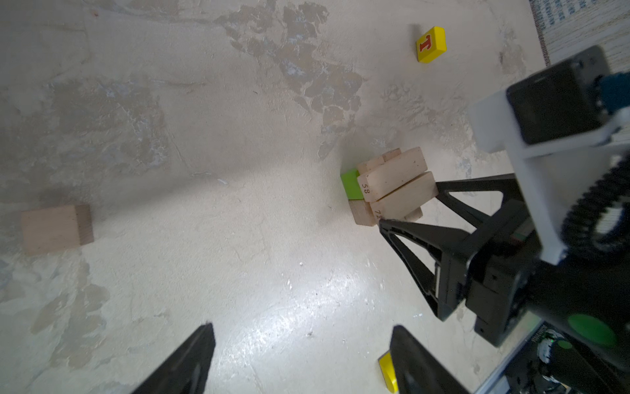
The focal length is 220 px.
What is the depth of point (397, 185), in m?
0.213
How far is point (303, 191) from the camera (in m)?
0.241
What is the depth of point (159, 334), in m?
0.188
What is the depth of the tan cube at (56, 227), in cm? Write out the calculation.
Real span ≈ 3.0 cm
Edge pixels: (54, 207), (60, 251)
Apparent span = √((60 − 54)² + (251 − 207)²) = 44 px
Distance from the camera = focal length × real span ÷ apparent span = 220 × 3.0 ÷ 44 = 15.0 cm
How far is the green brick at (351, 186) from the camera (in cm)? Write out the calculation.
Real span ≈ 3.2 cm
Edge pixels: (349, 170), (354, 200)
Apparent span = √((354 − 349)² + (200 − 170)²) = 30 px
Distance from the camera = focal length × real span ÷ apparent span = 220 × 3.2 ÷ 30 = 23.5 cm
